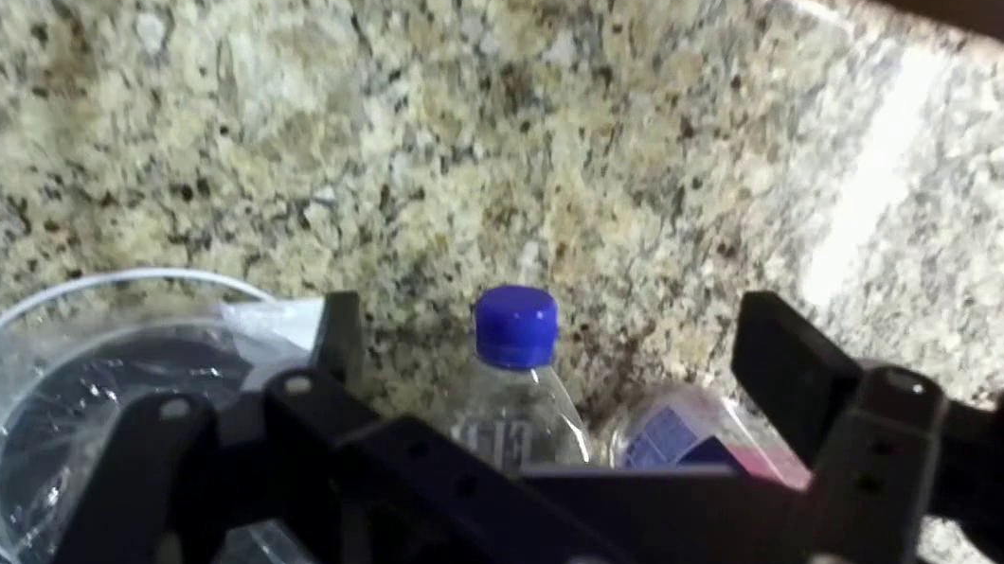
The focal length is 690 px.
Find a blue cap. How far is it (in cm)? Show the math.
Position in the image: (517, 308)
Endpoints: (515, 286), (515, 368)
Apparent size = 368 − 286 = 82 px
Physical size ≈ 3.0 cm
Depth = focal length × physical size ÷ apparent size = 690 × 3.0 ÷ 82 = 25.2 cm
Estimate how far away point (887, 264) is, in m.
0.315
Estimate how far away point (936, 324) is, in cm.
33.0
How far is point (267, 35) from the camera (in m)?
0.243
